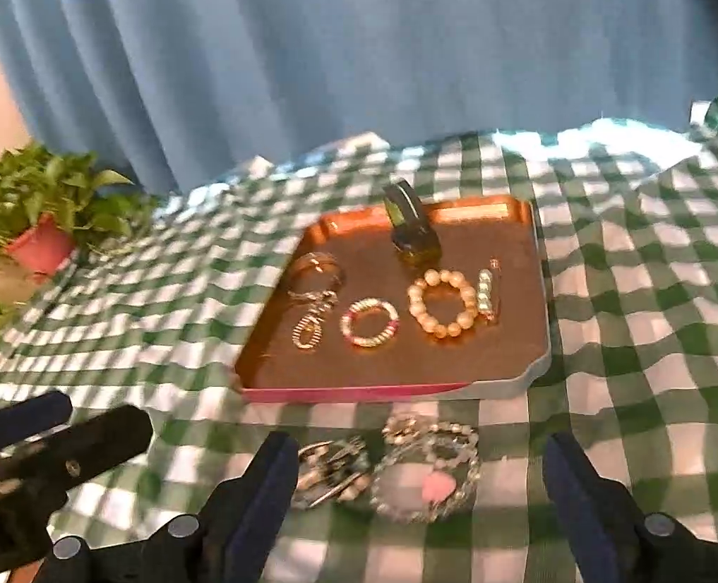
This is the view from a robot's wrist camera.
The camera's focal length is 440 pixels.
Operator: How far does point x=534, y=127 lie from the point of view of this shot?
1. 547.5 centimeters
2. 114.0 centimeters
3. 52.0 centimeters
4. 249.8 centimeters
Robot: 3
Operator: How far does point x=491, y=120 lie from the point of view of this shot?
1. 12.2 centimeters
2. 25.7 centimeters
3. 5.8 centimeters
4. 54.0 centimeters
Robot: 4
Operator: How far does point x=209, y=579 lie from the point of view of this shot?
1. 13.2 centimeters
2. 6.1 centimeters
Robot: 2
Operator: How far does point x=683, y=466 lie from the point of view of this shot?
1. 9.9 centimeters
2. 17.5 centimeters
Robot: 2
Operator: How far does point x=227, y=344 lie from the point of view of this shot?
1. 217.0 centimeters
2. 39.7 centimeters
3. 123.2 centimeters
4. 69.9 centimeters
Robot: 2
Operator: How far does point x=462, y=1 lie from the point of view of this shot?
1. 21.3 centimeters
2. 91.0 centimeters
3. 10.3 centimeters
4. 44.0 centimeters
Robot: 4
